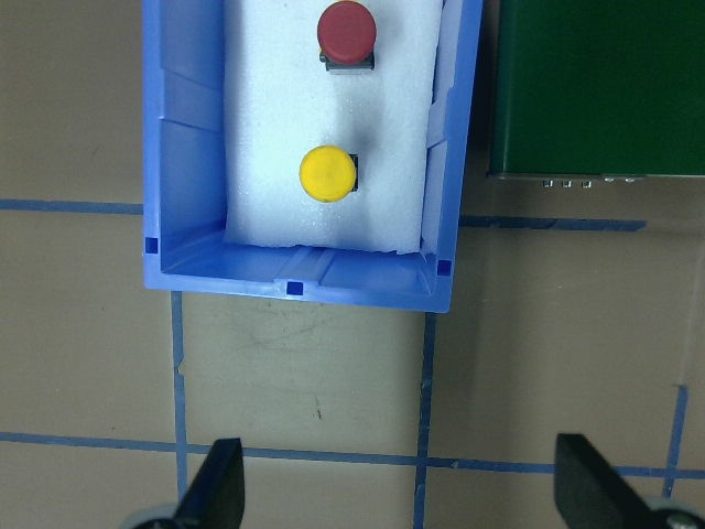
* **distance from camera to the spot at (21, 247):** 48 centimeters
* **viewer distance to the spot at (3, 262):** 48 centimeters
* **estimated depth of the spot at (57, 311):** 49 centimeters
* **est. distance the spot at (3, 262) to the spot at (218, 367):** 23 centimeters
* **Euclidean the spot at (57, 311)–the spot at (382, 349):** 31 centimeters
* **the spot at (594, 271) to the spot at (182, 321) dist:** 38 centimeters
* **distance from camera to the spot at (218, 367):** 49 centimeters
